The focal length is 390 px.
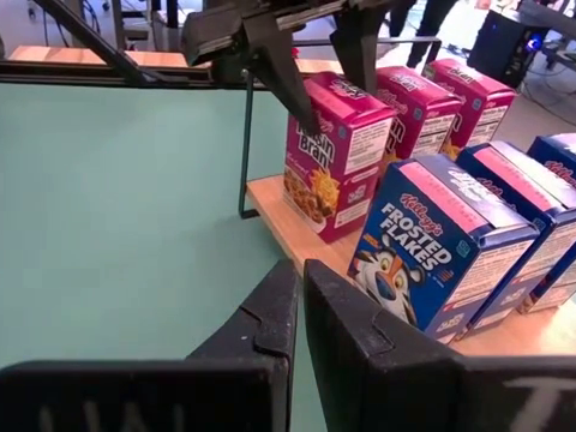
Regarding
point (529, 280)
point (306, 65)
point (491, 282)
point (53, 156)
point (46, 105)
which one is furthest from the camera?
point (306, 65)

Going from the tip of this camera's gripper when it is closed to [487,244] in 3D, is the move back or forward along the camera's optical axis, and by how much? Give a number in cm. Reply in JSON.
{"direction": "forward", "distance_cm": 7.5}

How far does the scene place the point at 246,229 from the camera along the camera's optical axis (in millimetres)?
403

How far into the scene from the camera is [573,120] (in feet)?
9.132

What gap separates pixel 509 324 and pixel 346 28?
256 mm

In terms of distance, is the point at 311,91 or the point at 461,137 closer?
the point at 311,91

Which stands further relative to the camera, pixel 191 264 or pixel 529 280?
pixel 191 264

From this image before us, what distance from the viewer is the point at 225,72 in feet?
1.992

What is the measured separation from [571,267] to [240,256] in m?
0.260

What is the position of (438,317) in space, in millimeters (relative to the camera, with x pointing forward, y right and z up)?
(221, 84, -57)

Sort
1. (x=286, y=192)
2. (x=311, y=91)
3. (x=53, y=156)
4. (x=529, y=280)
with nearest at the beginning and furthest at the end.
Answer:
(x=529, y=280), (x=311, y=91), (x=286, y=192), (x=53, y=156)

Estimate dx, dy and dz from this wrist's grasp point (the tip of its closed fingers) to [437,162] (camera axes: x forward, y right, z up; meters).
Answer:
(0.117, 0.079, 0.049)

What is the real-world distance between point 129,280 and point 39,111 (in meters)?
0.335

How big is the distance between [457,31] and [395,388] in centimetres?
431.0

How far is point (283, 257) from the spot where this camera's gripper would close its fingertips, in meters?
0.274

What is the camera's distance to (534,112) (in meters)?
2.841

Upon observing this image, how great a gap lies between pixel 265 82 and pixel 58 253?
0.793 ft

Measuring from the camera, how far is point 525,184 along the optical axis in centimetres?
22.6

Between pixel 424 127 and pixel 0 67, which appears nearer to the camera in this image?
pixel 424 127

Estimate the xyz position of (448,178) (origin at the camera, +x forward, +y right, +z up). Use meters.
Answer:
(0.216, 0.087, 0.021)

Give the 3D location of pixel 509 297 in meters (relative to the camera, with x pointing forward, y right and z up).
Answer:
(0.257, 0.143, -0.052)

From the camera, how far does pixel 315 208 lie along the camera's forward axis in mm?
338

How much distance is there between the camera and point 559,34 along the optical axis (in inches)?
125.69

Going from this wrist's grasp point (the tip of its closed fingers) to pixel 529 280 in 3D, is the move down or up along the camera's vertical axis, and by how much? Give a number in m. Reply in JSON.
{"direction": "down", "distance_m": 0.022}

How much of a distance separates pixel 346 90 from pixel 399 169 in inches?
3.77

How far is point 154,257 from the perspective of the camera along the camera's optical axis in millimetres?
359

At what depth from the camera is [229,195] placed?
441 mm
